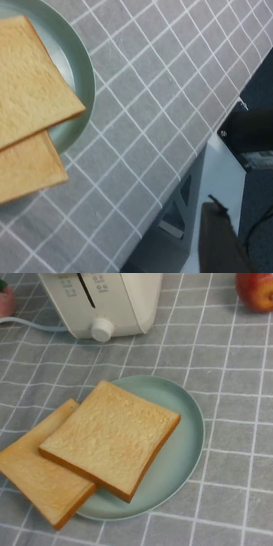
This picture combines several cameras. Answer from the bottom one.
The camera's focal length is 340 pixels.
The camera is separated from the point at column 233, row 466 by 36 cm.
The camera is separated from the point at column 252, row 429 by 37 cm.
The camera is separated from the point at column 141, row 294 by 45 cm.
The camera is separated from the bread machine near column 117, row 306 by 45 cm.
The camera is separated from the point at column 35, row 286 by 68 cm.
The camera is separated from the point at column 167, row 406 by 42 cm.
